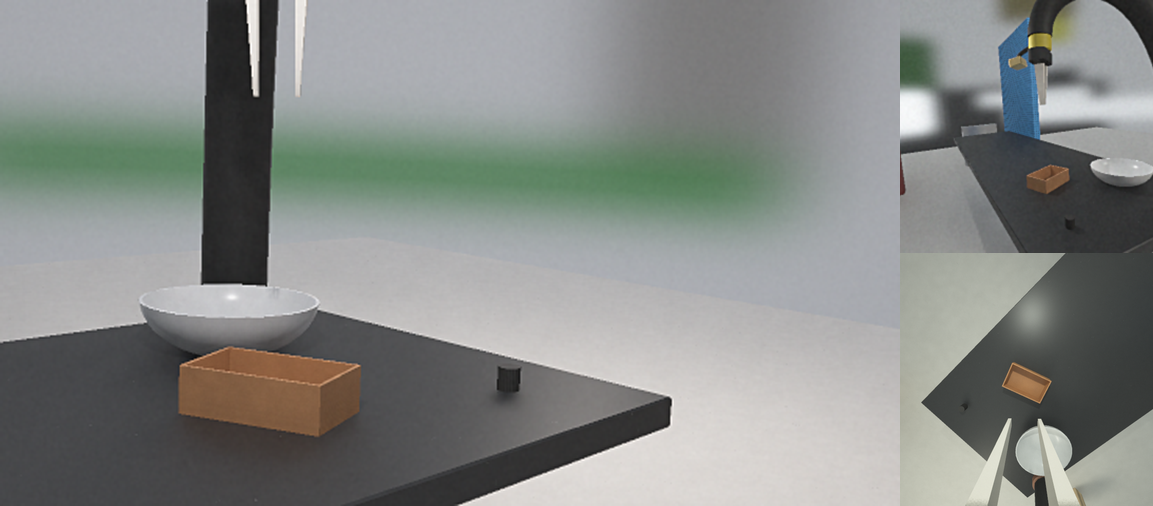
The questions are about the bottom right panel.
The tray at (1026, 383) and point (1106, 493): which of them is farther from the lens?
Point (1106, 493).

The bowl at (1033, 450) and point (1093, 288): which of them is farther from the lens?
The bowl at (1033, 450).

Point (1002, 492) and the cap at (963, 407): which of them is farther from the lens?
Point (1002, 492).

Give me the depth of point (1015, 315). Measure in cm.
35.1 cm.

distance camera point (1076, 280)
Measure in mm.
331 mm.

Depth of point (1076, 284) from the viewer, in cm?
33.3 cm.

